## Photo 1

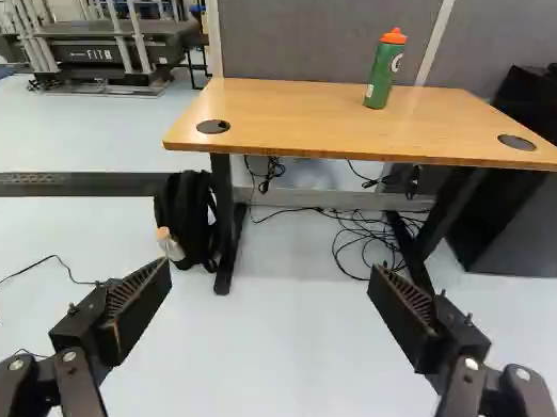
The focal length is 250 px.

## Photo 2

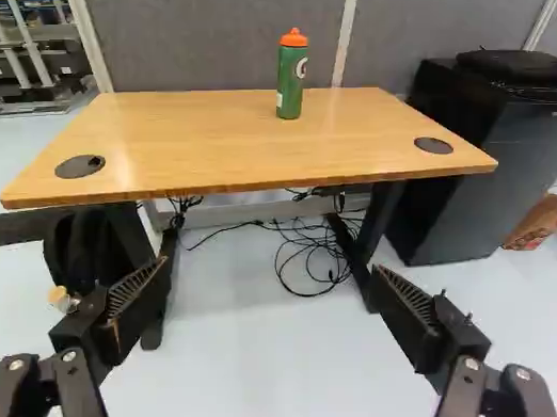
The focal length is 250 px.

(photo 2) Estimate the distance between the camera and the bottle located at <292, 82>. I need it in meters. Roughly 0.67 m.
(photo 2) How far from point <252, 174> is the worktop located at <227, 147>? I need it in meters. Roughly 0.13 m.
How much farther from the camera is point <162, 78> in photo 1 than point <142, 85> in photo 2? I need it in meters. 2.11 m.
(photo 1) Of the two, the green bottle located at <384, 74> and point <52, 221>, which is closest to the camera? The green bottle located at <384, 74>.
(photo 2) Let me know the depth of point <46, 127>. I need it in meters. Roughly 2.13 m.
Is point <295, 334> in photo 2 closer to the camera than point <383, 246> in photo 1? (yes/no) Yes.
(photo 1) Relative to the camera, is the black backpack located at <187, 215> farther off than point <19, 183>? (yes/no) No.
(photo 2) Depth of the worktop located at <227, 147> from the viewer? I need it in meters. Roughly 0.59 m.
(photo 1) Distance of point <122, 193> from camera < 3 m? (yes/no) Yes.
